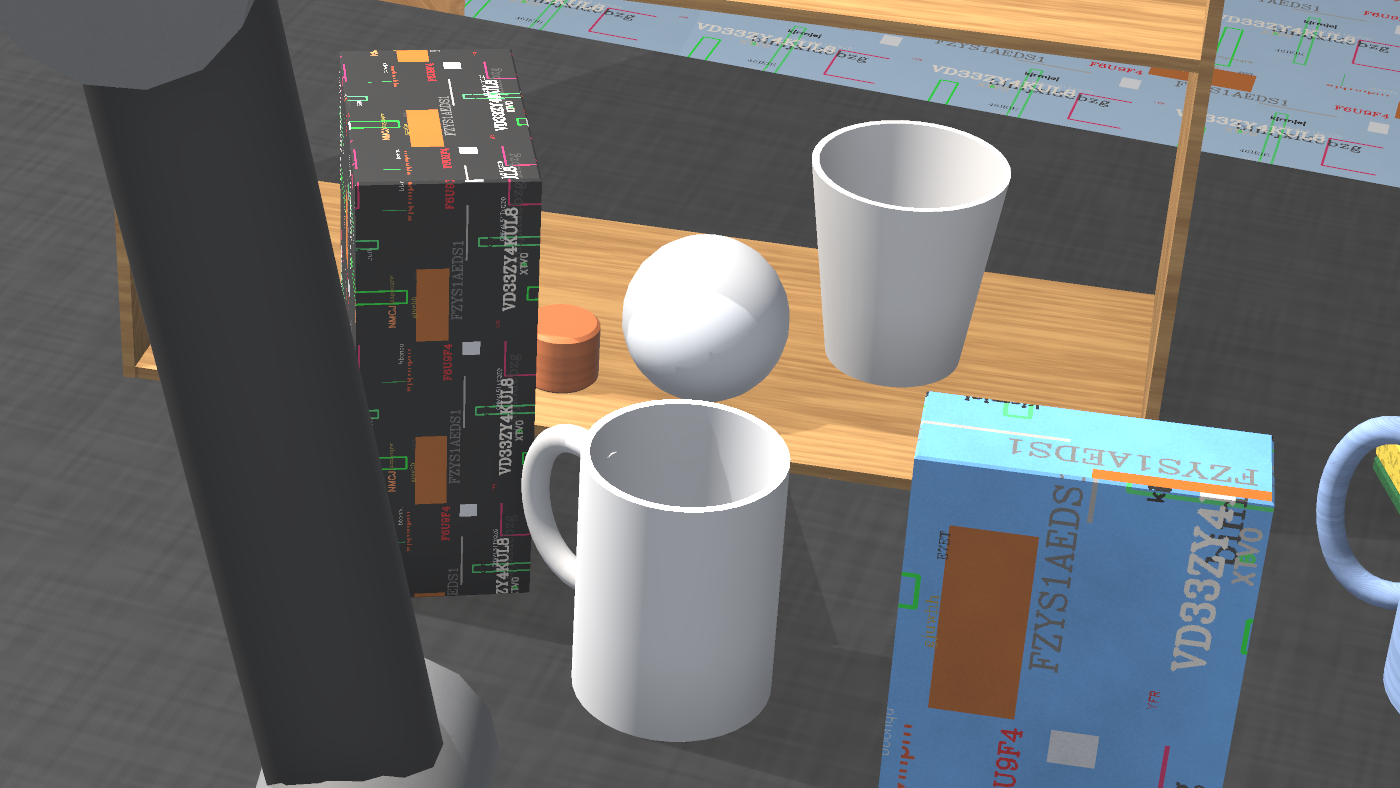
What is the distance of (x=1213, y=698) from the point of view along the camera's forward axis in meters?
0.885

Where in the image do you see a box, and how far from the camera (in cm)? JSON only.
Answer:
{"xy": [444, 302], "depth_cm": 102.9}

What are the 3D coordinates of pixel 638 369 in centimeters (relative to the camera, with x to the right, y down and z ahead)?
(-2.5, -1.0, 122.8)

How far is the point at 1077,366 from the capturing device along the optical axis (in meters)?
1.249

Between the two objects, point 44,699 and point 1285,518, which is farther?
point 1285,518

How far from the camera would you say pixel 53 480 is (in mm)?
1145

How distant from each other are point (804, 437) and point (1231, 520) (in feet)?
1.165

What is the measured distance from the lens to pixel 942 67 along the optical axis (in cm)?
358.1

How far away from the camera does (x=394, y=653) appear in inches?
30.88

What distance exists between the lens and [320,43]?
1.487 m

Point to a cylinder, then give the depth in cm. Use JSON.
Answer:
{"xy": [567, 348], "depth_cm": 119.6}

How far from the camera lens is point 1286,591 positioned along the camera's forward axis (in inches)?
44.35

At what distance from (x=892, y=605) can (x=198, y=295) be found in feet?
1.455

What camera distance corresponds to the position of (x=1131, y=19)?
42.73 inches

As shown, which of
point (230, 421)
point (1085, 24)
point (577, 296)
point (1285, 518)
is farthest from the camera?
point (577, 296)

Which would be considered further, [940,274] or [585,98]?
[585,98]

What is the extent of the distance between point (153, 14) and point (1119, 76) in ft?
9.836

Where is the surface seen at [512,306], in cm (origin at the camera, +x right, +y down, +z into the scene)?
(-6.4, -3.0, 103.4)

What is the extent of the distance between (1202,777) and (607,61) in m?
0.679
